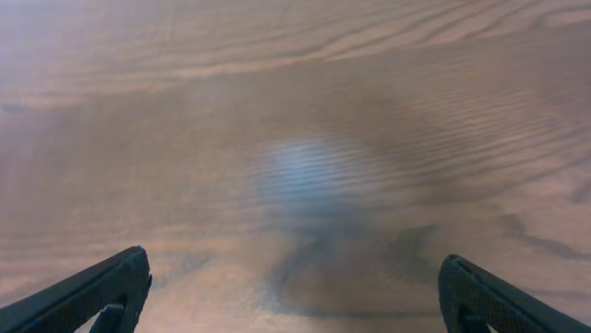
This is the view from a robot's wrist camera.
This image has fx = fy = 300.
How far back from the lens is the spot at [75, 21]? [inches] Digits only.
15.3
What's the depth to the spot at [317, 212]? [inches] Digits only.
8.8
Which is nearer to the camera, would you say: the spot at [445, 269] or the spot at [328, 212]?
spot at [445, 269]
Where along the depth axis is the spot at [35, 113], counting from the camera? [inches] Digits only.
12.2
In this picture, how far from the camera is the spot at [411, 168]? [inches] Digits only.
9.2
